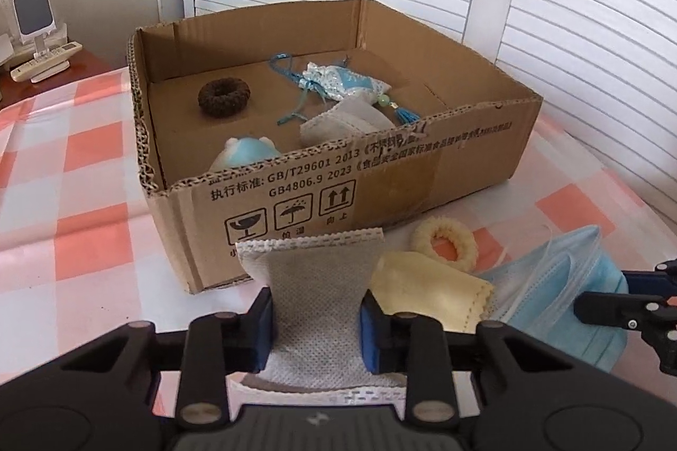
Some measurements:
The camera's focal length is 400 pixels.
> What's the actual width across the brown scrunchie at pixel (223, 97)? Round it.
4 centimeters
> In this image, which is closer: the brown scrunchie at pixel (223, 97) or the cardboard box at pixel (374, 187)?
the cardboard box
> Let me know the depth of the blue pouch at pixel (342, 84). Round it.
31 centimeters
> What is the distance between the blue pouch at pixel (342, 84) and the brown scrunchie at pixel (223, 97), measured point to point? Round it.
10 centimeters
